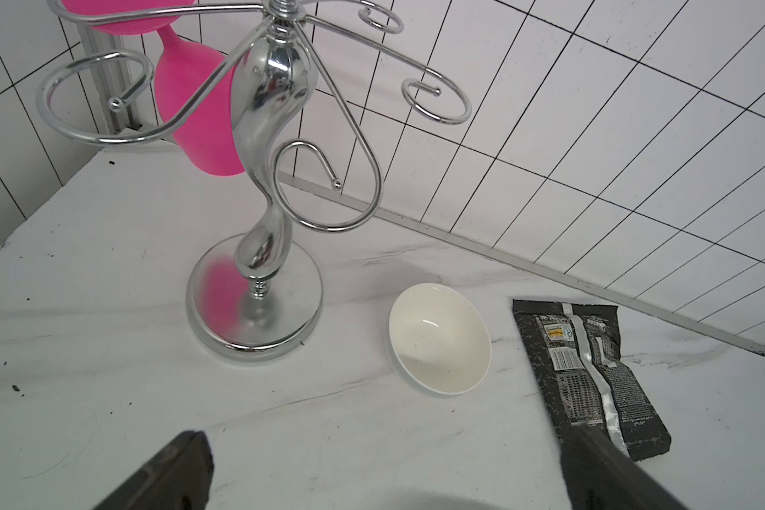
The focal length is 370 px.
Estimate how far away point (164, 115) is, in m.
0.291
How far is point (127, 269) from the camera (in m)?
0.401
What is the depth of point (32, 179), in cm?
43.5
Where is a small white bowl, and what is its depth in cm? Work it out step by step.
Location: (440, 335)
Edge pixels: (405, 373), (473, 305)
Span in the image = √((473 − 405)² + (373 − 305)²) = 96 px
Physical span ≈ 10.6 cm
Depth = focal length × physical span ÷ span in the image = 370 × 10.6 ÷ 96 = 40.9 cm
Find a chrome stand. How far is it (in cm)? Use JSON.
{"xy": [256, 290], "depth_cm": 39.9}
